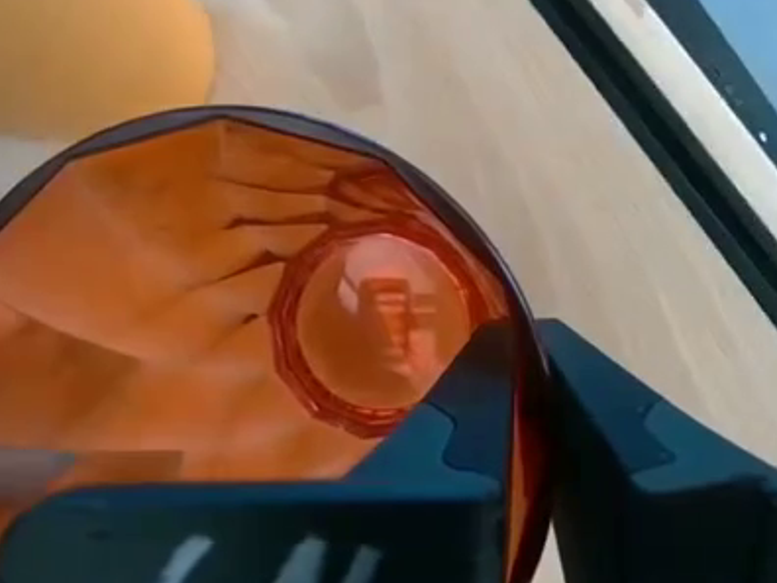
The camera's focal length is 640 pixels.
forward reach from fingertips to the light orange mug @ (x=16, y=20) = 2.6 centimetres
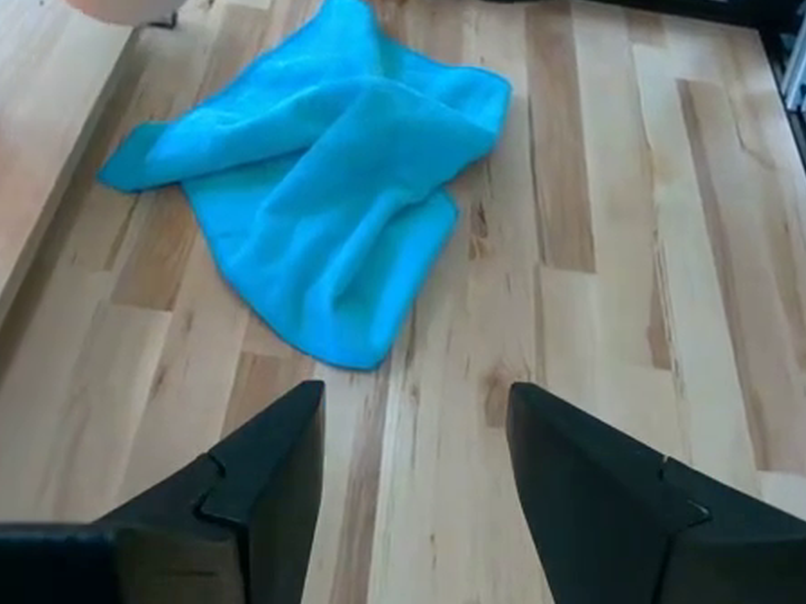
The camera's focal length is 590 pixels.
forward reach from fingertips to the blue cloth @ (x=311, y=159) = 29.0 centimetres
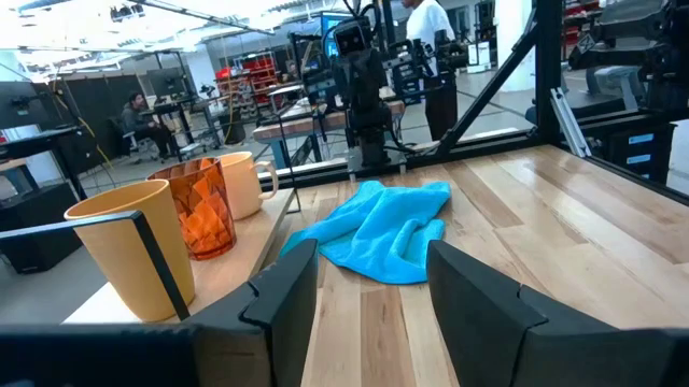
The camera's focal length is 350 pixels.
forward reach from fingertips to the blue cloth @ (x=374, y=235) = 33.4 centimetres
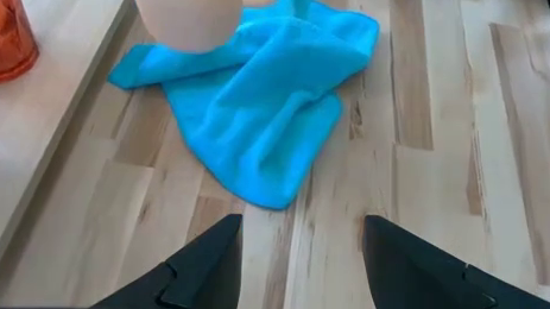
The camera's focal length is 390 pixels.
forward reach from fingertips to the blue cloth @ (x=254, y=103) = 28.2 centimetres
